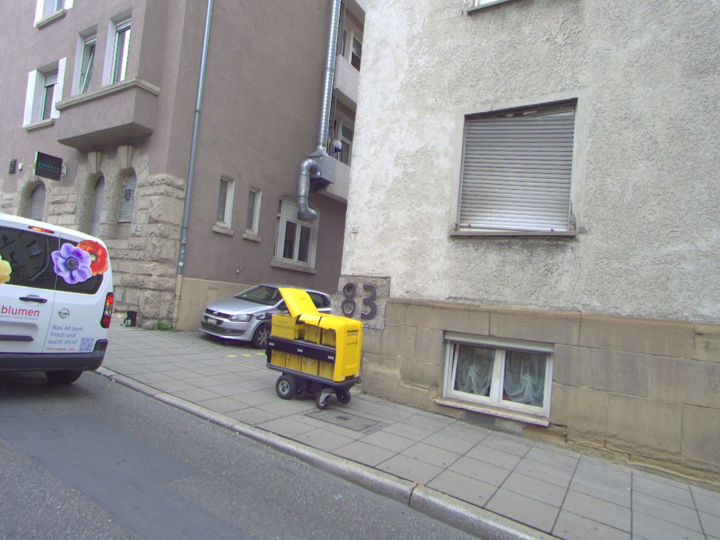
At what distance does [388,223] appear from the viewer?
22.6 ft

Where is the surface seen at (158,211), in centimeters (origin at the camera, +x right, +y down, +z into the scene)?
(-451, -125, 1000)

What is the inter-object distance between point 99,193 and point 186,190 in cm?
348

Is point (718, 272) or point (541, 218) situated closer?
point (718, 272)

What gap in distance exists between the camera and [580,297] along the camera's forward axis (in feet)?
17.6

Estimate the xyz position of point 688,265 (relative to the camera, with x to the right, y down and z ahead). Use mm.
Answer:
(3595, -48, 4837)

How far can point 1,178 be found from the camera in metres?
15.0

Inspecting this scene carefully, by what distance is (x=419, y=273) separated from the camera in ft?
21.4

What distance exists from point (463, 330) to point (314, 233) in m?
9.56

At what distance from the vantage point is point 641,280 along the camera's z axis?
5.06 m

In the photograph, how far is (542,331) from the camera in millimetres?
5479

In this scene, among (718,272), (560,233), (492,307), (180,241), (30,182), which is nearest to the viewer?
(718,272)

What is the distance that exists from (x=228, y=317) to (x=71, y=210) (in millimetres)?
6220

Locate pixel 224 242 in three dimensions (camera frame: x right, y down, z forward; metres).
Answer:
(-3.49, -0.68, 11.52)

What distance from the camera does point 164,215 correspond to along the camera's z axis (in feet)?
33.0

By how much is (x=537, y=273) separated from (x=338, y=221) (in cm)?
1071

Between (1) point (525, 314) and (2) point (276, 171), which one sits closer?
(1) point (525, 314)

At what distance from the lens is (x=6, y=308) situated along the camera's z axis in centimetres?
431

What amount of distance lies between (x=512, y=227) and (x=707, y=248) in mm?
2114

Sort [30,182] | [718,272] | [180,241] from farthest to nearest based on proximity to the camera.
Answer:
[30,182] > [180,241] > [718,272]

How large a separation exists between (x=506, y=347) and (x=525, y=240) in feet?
4.49

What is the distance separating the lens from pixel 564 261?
5.51 m
